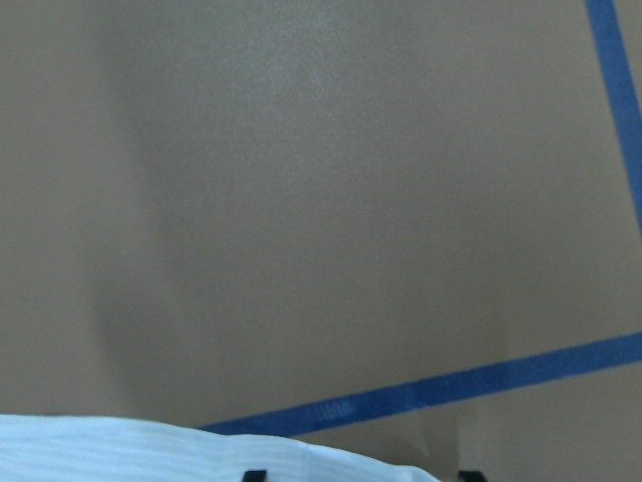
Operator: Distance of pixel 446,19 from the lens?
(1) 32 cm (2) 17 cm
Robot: 2
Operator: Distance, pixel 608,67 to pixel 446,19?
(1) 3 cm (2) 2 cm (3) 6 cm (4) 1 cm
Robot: 3
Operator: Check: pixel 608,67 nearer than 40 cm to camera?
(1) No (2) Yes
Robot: 2
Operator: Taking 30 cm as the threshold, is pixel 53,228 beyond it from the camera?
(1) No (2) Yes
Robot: 1
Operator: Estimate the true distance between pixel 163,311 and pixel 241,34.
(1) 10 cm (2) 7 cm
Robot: 1
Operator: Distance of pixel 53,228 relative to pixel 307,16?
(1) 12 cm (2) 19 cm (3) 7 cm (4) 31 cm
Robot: 1
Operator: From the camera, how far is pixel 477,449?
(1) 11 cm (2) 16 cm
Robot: 2
